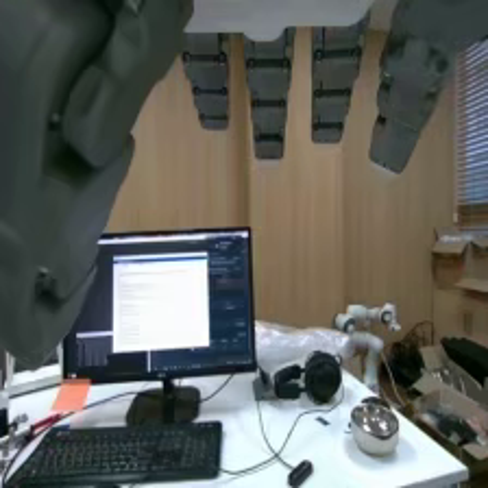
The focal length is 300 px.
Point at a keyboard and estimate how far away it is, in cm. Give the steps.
Location: (120, 452)
Edge pixels: (26, 459), (219, 452)
Size in pixels = √((219 − 26)² + (459 − 452)²) = 193 px
Actual size ≈ 45.0 cm
Depth = focal length × actual size ÷ size in pixels = 300 × 45.0 ÷ 193 = 69.9 cm
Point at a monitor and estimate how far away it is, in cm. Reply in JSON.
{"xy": [164, 306], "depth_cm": 88.6}
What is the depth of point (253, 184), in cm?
253.0
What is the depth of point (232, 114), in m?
2.67
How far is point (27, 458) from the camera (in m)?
0.69
